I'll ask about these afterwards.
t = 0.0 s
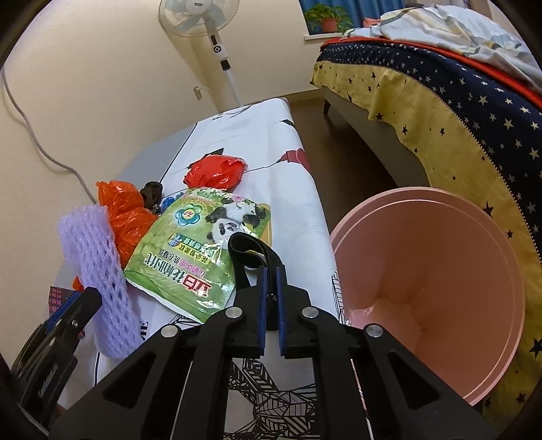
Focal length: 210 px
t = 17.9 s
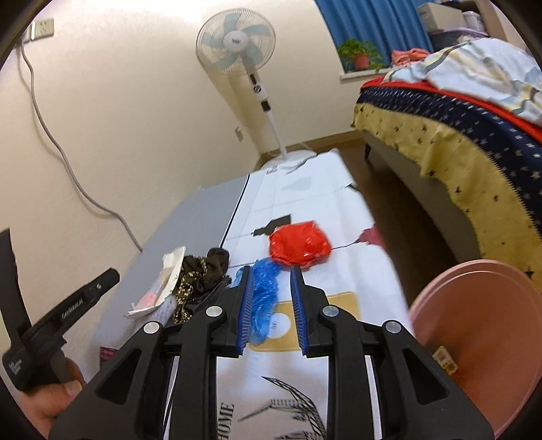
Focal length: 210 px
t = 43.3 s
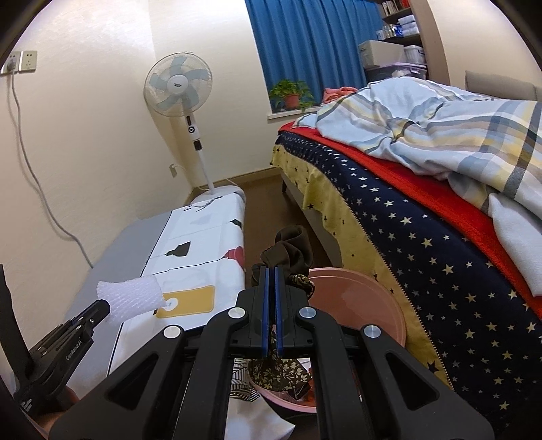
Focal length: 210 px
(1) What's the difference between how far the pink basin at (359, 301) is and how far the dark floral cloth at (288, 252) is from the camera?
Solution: about 197 millimetres
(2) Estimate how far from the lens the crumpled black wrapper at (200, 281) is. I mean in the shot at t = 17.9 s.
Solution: about 255 millimetres
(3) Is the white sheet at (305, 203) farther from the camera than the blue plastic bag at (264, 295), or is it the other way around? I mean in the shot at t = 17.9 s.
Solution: the white sheet
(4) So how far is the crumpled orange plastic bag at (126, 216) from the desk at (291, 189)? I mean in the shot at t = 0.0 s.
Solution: about 170 millimetres
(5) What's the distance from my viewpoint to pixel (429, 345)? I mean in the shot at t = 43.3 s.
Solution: about 166 millimetres
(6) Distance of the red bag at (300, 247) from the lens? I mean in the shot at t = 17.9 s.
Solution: about 241 millimetres
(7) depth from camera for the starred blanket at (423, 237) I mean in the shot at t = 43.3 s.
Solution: about 182 millimetres
